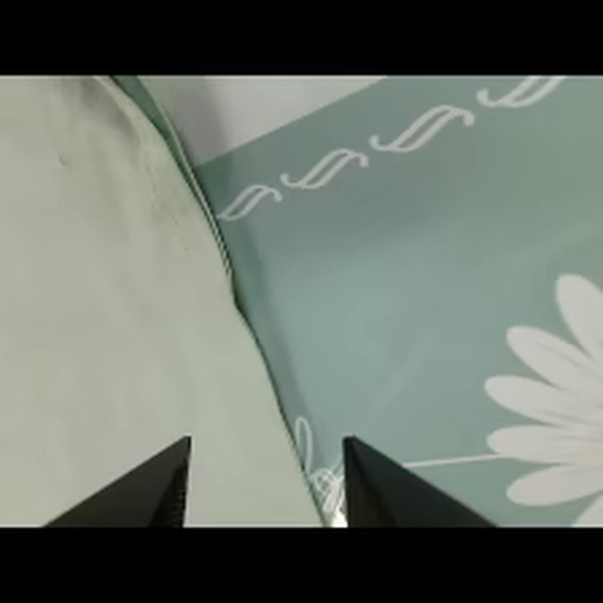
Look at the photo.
Please tell me whether the point at [273, 394] or the point at [413, 200] is farther from the camera.
=> The point at [273, 394].
Please tell me the depth of the point at [63, 157] as seen from the camera.
=> 278 millimetres.
Depth of the point at [510, 480] from the viewer?
=> 234 millimetres.
Estimate the distance between the camera and the point at [95, 195].
=> 280 millimetres.
For this image, is the point at [569, 504] less than 300 millimetres away from the camera?
=> Yes.
For this image, determine the depth of the point at [275, 394].
=> 274 millimetres.
